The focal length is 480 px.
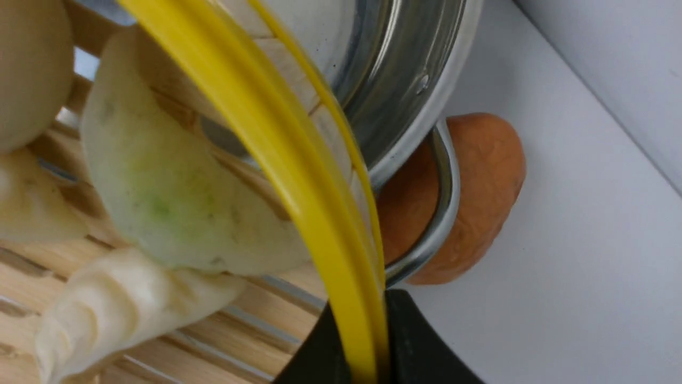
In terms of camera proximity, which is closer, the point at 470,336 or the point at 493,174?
the point at 493,174

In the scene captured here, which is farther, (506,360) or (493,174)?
(506,360)

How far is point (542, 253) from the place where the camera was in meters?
0.294

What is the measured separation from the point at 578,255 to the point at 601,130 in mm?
78

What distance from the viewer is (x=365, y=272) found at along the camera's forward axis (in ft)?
0.243

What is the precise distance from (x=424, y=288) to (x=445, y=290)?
0.013 m

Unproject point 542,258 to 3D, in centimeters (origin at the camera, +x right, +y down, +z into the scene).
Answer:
(11.6, 3.5, 29.4)

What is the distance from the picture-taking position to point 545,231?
0.967 feet

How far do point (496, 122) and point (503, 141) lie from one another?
10 millimetres

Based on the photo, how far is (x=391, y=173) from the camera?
7.87 inches

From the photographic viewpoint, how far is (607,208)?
11.84 inches

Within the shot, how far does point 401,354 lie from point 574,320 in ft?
0.827

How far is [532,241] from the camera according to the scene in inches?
11.55

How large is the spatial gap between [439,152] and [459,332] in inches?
5.29

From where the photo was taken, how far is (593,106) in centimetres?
29.9

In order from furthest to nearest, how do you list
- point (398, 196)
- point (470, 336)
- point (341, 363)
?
point (470, 336)
point (398, 196)
point (341, 363)

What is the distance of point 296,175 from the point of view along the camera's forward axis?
6.4 cm

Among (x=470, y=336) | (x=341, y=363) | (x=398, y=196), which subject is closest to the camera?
(x=341, y=363)

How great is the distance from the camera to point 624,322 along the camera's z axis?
30.2 cm

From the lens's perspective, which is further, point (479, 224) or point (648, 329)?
point (648, 329)

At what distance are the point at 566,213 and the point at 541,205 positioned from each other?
0.017 meters

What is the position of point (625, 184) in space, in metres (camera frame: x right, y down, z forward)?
(0.171, -0.010, 0.303)

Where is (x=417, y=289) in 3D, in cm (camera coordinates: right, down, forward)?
(3.9, 5.2, 28.3)
